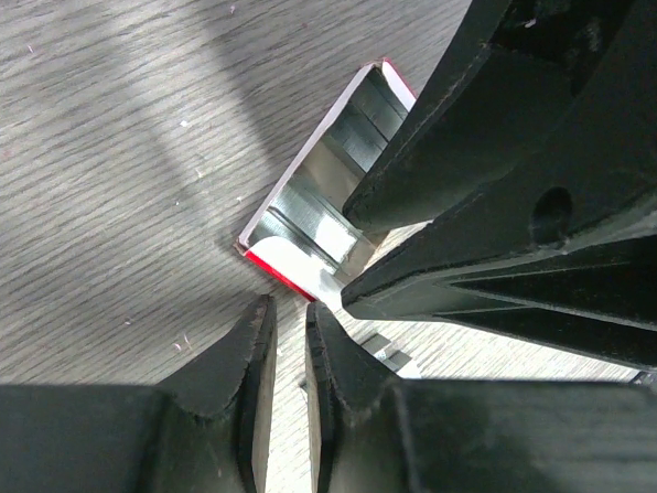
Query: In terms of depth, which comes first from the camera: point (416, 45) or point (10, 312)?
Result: Pretty sure it's point (10, 312).
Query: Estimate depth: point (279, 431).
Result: About 165 mm.
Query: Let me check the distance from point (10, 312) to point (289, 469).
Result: I get 110 mm.
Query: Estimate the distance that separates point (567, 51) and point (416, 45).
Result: It comes to 72 mm.
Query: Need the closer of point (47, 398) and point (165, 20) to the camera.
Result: I'd say point (47, 398).
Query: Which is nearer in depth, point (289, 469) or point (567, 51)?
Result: Point (567, 51), by the look of it.
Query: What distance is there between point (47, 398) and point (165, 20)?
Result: Straight line: 109 mm.
